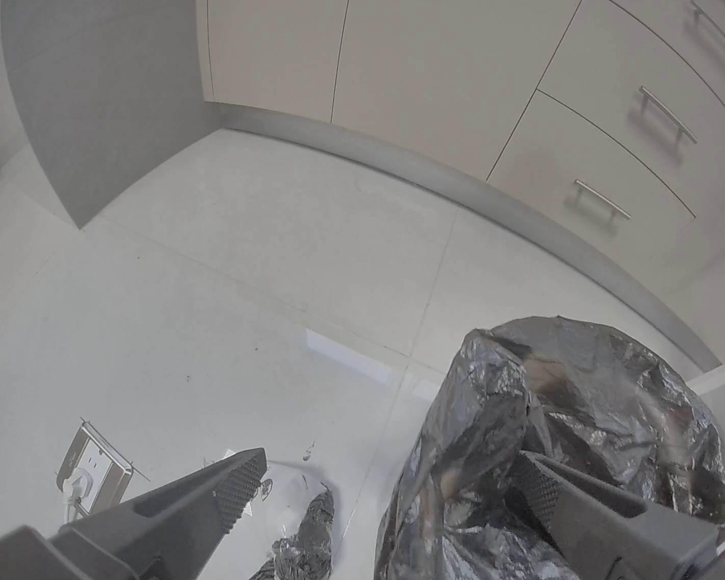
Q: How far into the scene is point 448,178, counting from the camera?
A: 61 cm.
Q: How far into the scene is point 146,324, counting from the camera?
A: 35 cm.
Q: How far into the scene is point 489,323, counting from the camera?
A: 45 cm.
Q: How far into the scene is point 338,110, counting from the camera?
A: 55 cm.
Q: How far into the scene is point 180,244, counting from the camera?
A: 45 cm.
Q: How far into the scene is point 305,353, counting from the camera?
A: 36 cm.
